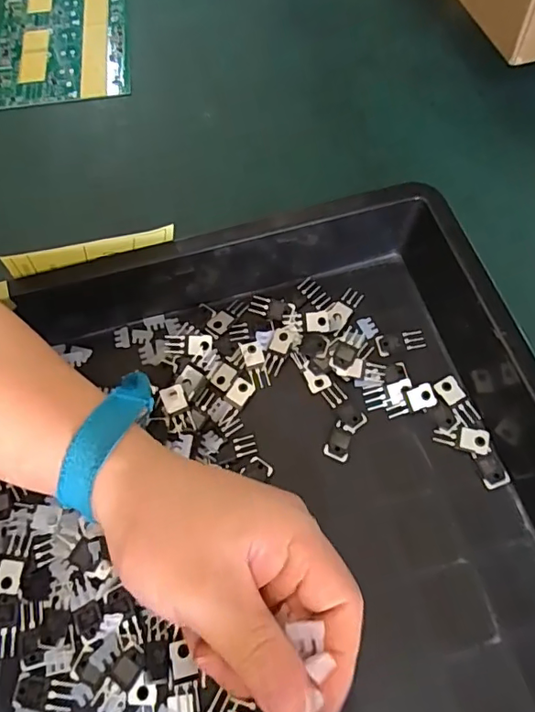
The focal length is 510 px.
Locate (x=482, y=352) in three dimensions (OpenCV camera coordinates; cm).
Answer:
(15.2, -0.8, 37.3)

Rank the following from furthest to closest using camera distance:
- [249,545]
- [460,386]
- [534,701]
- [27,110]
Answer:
[27,110], [460,386], [534,701], [249,545]

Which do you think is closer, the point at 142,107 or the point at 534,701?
the point at 534,701

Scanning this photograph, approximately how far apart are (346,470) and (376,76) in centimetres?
39.9

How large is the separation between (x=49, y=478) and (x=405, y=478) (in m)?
0.219

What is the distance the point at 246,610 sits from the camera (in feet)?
0.716

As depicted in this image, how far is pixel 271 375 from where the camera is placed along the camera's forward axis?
0.372 meters

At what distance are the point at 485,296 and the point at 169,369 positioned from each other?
21.8 centimetres

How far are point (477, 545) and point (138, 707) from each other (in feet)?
0.712

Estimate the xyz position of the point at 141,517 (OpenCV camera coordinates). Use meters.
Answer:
(-0.053, 0.064, 0.223)

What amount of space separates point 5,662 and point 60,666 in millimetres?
33

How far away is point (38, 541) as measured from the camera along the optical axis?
0.336 meters

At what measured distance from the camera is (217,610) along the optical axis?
217mm

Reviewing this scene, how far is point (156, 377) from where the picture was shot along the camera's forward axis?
37.1 centimetres

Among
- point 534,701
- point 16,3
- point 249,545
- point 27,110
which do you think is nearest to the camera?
point 249,545

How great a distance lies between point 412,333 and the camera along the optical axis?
0.383m

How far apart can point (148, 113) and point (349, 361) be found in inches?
12.74

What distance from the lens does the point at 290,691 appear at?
212 mm

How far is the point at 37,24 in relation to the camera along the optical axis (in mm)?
530

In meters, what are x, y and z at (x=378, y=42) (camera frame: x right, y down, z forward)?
(0.120, -0.346, 0.518)

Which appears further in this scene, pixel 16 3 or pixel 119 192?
pixel 16 3

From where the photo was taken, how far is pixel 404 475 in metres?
0.351

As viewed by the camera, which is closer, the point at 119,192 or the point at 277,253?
the point at 277,253
